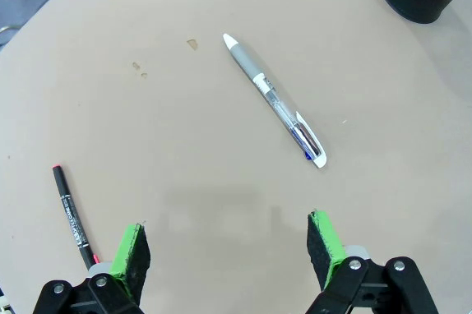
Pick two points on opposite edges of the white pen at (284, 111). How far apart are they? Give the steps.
Physical size: about 13.9 cm
Edge pixels: (229, 35), (324, 165)
Size in the image = sqrt((324 - 229)^2 + (165 - 35)^2) = 161 px
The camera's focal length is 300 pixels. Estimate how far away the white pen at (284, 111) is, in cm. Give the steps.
Distance from the camera = focal length * physical size / size in the image = 300 * 13.9 / 161 = 25.9 cm
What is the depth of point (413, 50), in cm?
23.2
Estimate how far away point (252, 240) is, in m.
0.240
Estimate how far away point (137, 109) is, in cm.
26.9
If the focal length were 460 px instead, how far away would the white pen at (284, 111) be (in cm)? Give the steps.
Distance from the camera = focal length * physical size / size in the image = 460 * 13.9 / 161 = 39.7 cm
